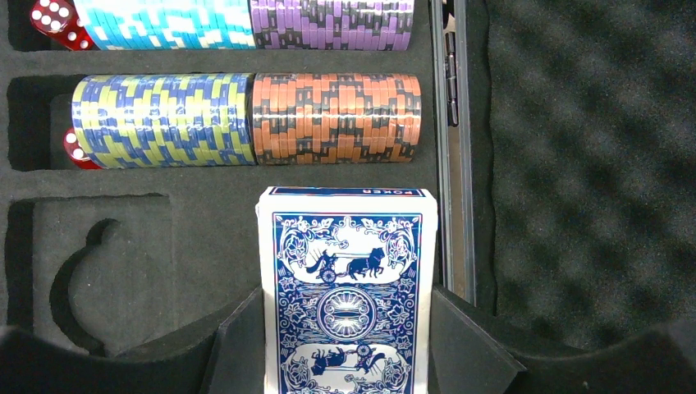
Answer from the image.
What's the length of the vector from the surface at (172, 350) to the surface at (362, 148)? In mm, please. Number only.
102
depth of the surface at (256, 305)
In mm, please. Number only.
118
depth from camera for the surface at (83, 259)
In mm, please. Number only.
167
In three-dimensional space, how far apart are the surface at (256, 305) and the surface at (83, 259)? In mm, please. Number only.
108
How far is the surface at (341, 194) from where the picture was taken? In mm, please. Number only.
128
What's the range from the camera to the surface at (172, 350)? In mm, please. Number only.
72
Ranking the surface at (362, 148) and the surface at (466, 320) by distance from the camera, which comes out farther?
surface at (362, 148)
What's the distance from my viewpoint to the surface at (504, 102)? In mm, please. Number only.
162
